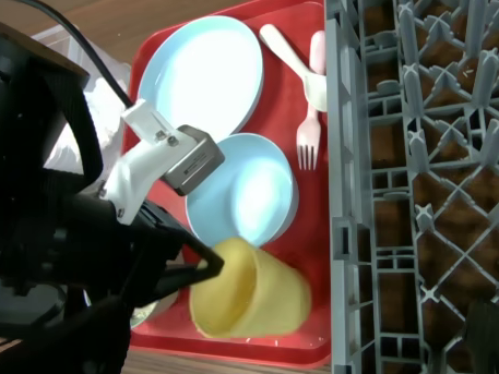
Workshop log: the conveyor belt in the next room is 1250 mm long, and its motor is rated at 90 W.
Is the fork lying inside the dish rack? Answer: No, the fork is lying on the red tray.
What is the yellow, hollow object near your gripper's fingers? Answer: It is a yellow cup tipped on its side.
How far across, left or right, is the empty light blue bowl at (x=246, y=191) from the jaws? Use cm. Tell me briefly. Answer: For the empty light blue bowl at (x=246, y=191): 5.7 cm left.
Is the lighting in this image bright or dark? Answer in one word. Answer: Bright
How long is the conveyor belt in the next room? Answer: 1250 mm
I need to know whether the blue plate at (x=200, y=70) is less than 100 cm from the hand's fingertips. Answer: Yes
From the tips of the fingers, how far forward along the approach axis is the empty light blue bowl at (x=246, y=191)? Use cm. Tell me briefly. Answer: The empty light blue bowl at (x=246, y=191): 27.9 cm.
